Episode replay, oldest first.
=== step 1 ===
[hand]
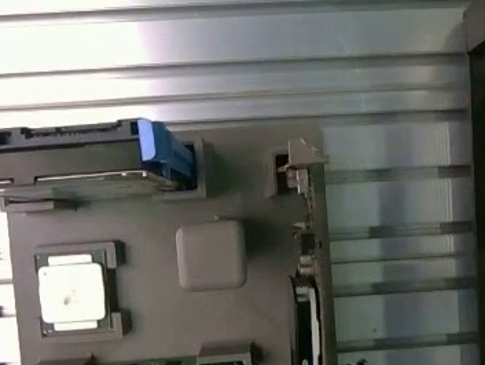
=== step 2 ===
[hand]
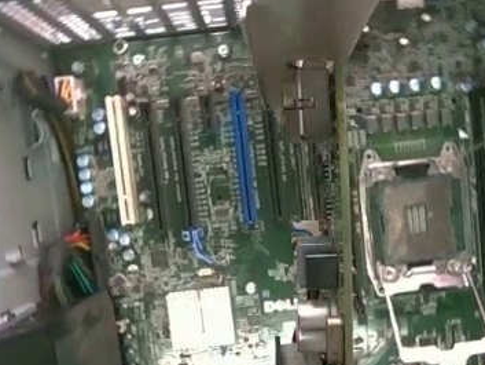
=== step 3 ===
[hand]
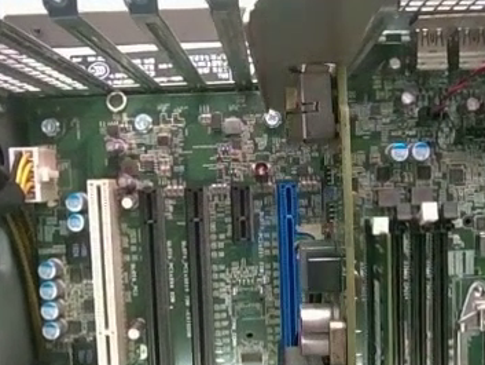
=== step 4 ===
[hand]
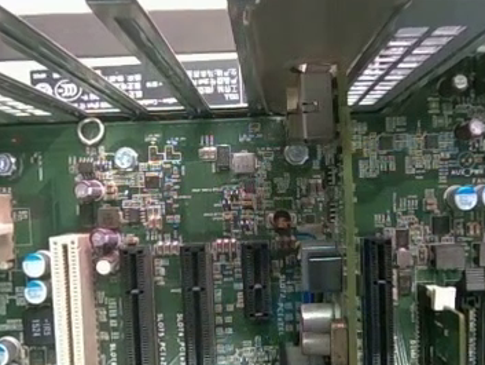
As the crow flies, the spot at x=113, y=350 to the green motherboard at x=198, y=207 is 58 millimeters.
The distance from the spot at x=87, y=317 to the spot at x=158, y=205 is 44 millimeters.
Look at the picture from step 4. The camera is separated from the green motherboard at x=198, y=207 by 187 millimeters.
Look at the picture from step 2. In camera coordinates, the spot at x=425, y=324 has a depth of 370 millimeters.
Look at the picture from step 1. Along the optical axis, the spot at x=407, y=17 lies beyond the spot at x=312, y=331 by 88 millimeters.
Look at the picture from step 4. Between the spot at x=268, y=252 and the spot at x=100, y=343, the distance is 66 millimeters.
